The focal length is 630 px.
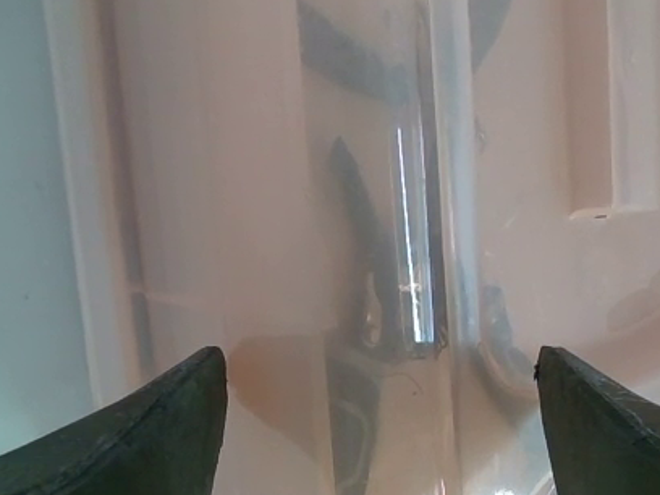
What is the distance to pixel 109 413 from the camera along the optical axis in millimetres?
105

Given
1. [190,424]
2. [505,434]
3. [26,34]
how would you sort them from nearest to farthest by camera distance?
[190,424] → [505,434] → [26,34]

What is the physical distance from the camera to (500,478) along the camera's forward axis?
0.503 ft

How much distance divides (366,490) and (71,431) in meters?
0.091

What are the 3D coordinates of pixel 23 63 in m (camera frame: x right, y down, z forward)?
(-0.127, -0.076, 0.279)

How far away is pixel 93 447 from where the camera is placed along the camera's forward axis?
9.0 cm

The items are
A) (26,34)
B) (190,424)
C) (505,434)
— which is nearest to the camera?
(190,424)

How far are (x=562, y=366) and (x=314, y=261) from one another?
0.070 meters

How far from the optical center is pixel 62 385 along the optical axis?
11.33 inches

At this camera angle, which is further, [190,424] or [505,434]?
[505,434]

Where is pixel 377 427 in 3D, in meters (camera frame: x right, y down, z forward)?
(0.013, 0.048, 0.164)

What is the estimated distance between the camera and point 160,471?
0.106 metres

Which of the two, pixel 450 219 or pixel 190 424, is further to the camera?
pixel 450 219

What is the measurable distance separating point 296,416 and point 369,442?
21mm

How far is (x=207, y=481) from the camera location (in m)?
0.132

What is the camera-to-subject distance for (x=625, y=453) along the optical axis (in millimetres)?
89

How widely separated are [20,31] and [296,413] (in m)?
0.211

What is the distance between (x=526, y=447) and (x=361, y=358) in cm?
4.9

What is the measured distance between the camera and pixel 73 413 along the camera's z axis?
0.951 ft

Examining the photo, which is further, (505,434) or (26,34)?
(26,34)

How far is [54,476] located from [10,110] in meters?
0.236

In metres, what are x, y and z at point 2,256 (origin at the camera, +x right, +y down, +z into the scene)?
(-0.136, 0.004, 0.275)

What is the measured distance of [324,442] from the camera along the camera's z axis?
167 mm
